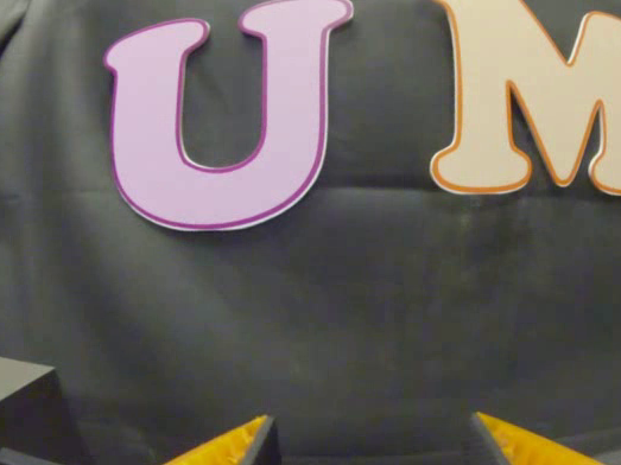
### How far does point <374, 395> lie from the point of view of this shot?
I'd say 37.8 cm.

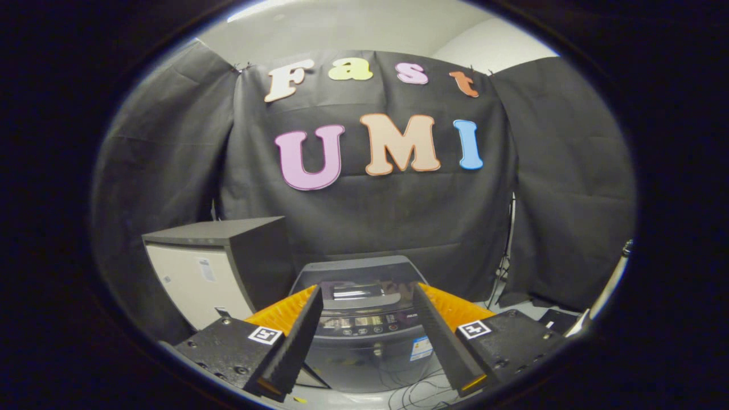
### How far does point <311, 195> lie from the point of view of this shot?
I'd say 73.0 cm.

